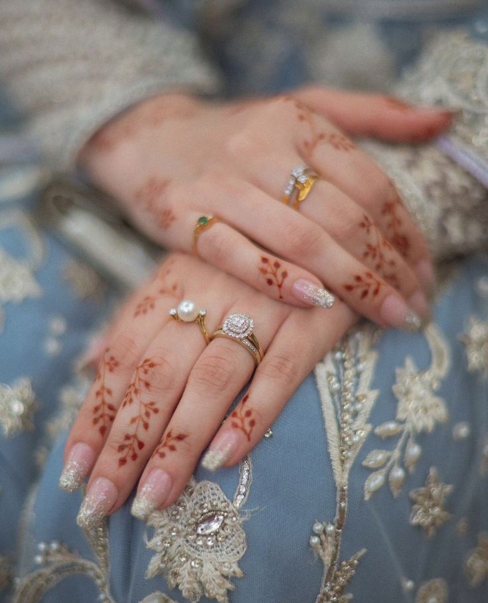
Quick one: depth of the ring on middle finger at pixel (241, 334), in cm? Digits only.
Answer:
25.3
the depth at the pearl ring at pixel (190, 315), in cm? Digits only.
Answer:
25.9
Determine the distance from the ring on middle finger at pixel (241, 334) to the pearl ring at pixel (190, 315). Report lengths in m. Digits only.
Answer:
0.019
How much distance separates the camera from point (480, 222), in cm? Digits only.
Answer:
29.5
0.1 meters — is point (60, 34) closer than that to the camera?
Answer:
No.
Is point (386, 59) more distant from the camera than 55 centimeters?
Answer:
No.
